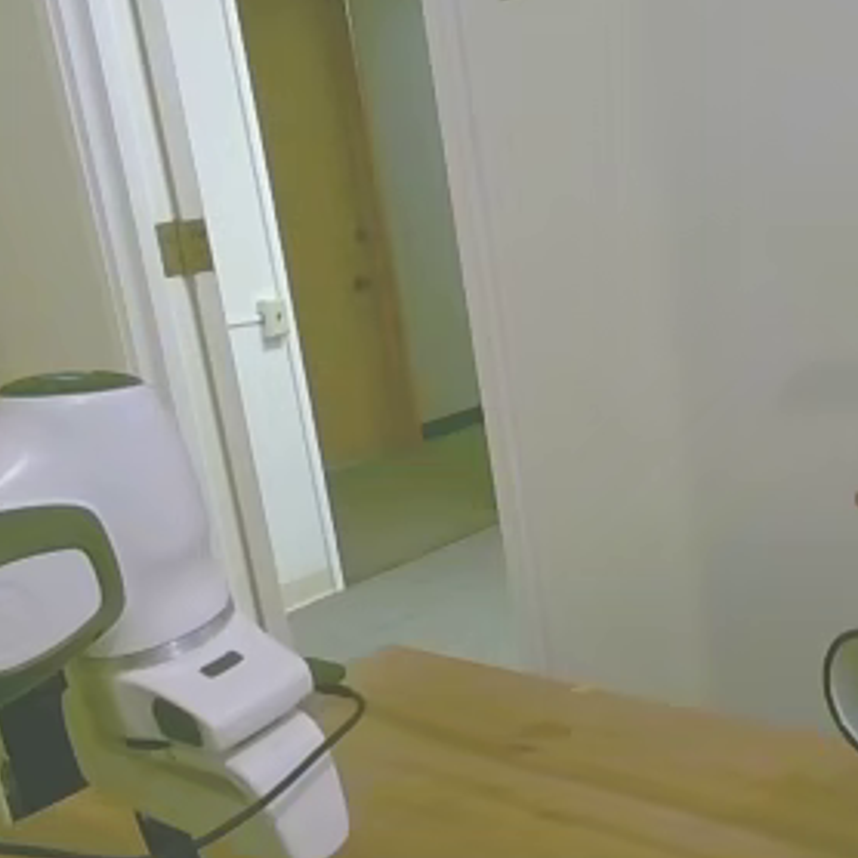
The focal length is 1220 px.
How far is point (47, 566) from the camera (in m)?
0.529
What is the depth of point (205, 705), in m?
0.581
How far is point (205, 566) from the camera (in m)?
0.615
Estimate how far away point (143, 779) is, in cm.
67.0
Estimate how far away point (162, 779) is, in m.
0.656
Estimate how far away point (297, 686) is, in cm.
60.4
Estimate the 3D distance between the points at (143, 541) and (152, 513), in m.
0.014
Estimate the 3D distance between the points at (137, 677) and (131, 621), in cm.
3.0
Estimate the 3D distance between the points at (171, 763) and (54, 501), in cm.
17.3
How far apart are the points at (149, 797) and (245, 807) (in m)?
0.095
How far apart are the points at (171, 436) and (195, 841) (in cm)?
26.3
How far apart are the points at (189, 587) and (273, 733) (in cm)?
8.3
